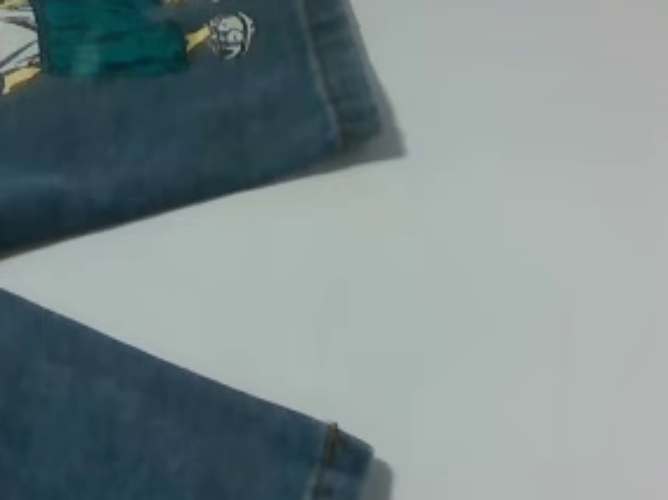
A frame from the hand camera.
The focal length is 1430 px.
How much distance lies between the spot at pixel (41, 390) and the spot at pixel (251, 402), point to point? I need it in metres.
About 0.066 metres.

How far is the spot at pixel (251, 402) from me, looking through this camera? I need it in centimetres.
About 44.2 centimetres.

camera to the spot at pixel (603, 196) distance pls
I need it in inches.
About 20.2 inches.

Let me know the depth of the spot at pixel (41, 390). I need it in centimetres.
About 44.4 centimetres.

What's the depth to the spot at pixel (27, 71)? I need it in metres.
About 0.534 metres.

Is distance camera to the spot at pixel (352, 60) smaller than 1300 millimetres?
Yes.

